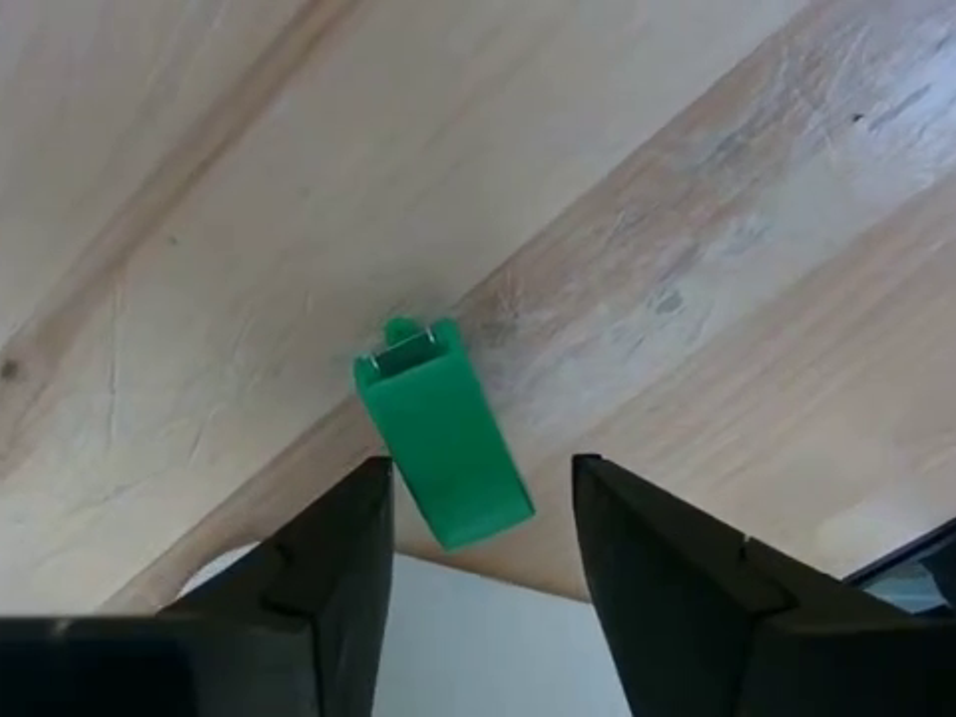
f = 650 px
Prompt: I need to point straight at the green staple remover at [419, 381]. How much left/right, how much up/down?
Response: left by 0.4 inches, then up by 0.7 inches

